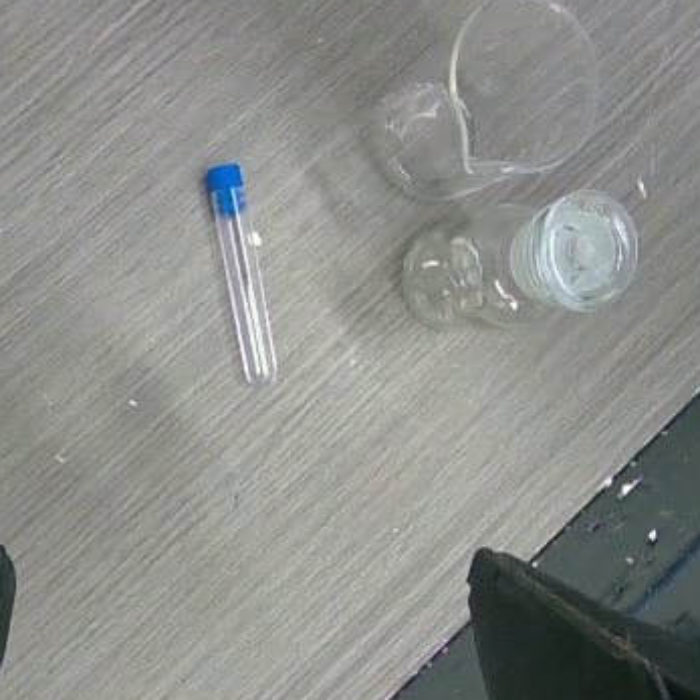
Q: How far is the blue-capped test tube @ column 241, row 243 from where the fingertips are? Roughly is fine.
A: 190 millimeters
